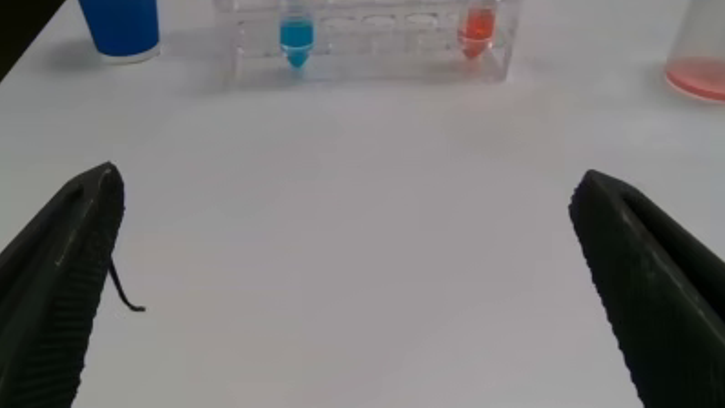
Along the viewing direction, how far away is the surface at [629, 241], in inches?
about 4.1 in
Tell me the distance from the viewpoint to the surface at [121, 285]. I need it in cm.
about 31.6 cm
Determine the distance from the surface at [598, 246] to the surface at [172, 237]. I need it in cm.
about 28.2 cm
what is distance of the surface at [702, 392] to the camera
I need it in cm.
about 8.3 cm
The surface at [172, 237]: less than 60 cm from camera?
yes
